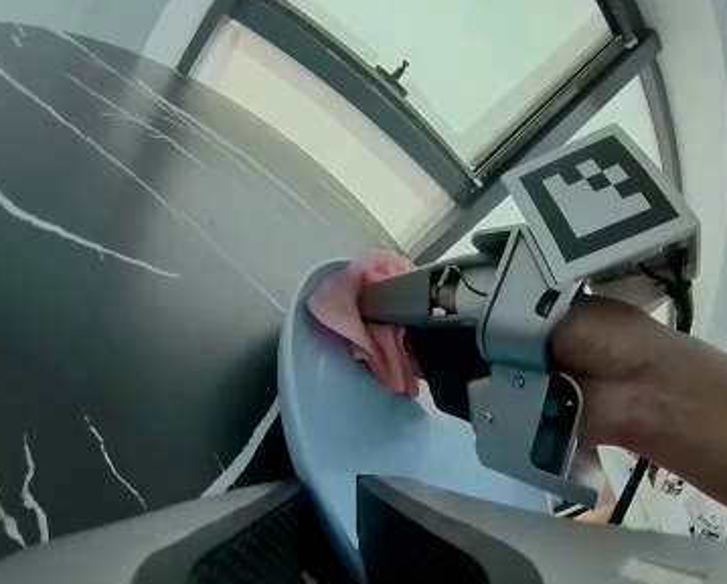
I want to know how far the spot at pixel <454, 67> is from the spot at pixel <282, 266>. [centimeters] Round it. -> About 92 cm
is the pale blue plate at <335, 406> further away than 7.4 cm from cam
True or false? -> True
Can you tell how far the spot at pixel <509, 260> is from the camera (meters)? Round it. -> About 0.13 m
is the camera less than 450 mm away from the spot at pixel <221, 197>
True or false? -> True
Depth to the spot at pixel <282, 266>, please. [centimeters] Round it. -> About 22 cm
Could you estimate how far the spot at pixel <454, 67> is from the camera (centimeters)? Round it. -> About 80 cm
